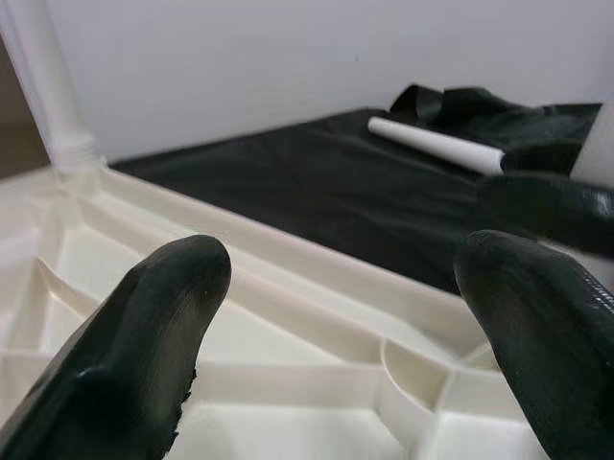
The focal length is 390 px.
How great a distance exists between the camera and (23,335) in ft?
0.715

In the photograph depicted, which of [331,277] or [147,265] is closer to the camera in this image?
[147,265]

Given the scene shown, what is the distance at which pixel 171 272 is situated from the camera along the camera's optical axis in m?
0.074

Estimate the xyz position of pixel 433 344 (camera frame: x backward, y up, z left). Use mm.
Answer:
(-207, -60, -65)

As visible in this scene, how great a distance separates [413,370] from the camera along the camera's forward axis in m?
0.188

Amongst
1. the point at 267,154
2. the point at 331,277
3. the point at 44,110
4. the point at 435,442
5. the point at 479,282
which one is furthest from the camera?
the point at 267,154

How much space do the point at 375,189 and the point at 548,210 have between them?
0.316 metres

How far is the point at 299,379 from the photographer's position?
18.8 cm

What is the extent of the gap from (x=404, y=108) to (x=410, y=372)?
0.648m

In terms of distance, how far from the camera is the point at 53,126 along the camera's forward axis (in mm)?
341

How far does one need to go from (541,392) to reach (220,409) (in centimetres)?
14.8

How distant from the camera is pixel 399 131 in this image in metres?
0.577

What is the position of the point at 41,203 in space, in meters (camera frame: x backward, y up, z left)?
(-0.332, 0.026, 0.237)

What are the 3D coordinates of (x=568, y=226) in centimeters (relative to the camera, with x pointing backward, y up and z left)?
(-12.7, 0.2, -8.5)

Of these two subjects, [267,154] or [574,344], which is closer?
[574,344]

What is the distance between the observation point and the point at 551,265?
0.071 m

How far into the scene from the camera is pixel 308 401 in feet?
0.595

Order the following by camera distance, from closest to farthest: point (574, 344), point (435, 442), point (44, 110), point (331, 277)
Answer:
point (574, 344) < point (435, 442) < point (331, 277) < point (44, 110)

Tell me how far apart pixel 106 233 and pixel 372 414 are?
9.97 inches

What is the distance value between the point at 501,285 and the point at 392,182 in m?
0.394

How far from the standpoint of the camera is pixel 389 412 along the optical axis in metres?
0.174

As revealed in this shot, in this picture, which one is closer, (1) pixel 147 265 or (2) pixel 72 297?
(1) pixel 147 265

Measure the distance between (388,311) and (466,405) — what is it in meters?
0.066
